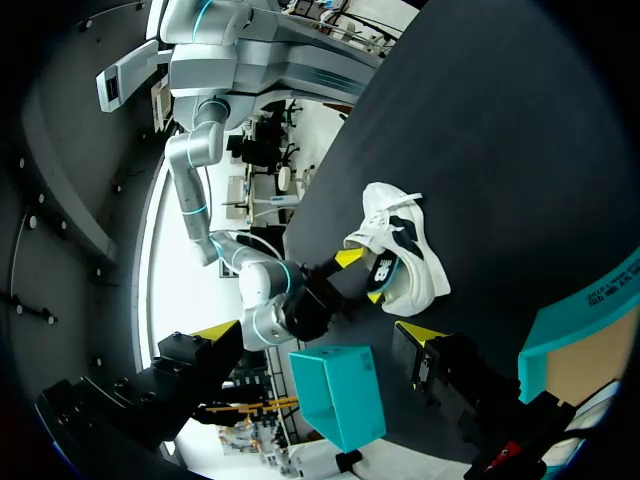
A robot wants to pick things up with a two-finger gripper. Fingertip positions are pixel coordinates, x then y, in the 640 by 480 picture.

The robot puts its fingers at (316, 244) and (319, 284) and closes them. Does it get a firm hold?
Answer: No

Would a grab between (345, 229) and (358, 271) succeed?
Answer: Yes

